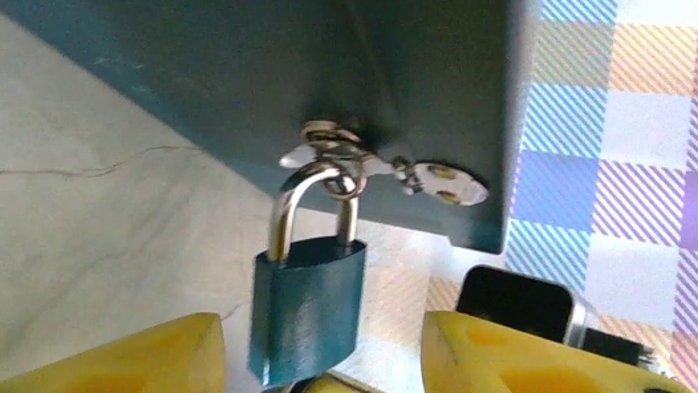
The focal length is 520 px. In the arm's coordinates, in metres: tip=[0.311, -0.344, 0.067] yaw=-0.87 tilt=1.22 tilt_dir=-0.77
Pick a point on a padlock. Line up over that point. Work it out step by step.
Padlock: at (308, 307)
Spot straight below the gripper: (276, 328)
Offset right in the image ≈ 0.006 m
Offset up in the image ≈ 0.001 m
Image right, in the arm's axes = (cos(yaw), sin(yaw)) = (cos(-0.87), sin(-0.87)) = (0.645, -0.764)
Image up, in the arm's axes = (-sin(yaw), cos(yaw)) = (0.764, 0.645)
Move = offset right × image right + offset up × image up = 0.006 × (0.645, -0.764) + 0.001 × (0.764, 0.645) = (0.005, -0.004) m
Goal = tip + move = (0.311, -0.344) + (0.005, -0.004) = (0.316, -0.348) m
Length of the move = √(0.005² + (-0.004)²) = 0.006 m
Lined up already (within 0.02 m)? 0.006 < 0.02, so yes
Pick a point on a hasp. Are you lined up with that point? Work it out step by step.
Hasp: at (340, 148)
Spot straight below the gripper: (276, 328)
Offset right in the image ≈ 0.018 m
Offset up in the image ≈ 0.029 m
Image right, in the arm's axes = (cos(yaw), sin(yaw)) = (cos(-0.87), sin(-0.87)) = (0.645, -0.764)
Image up, in the arm's axes = (-sin(yaw), cos(yaw)) = (0.764, 0.645)
Move = offset right × image right + offset up × image up = 0.018 × (0.645, -0.764) + 0.029 × (0.764, 0.645) = (0.034, 0.005) m
Goal = tip + move = (0.311, -0.344) + (0.034, 0.005) = (0.345, -0.339) m
Length of the move = √(0.034² + 0.005²) = 0.034 m
Lined up (within 0.02 m)? 0.034 ≥ 0.02, so no
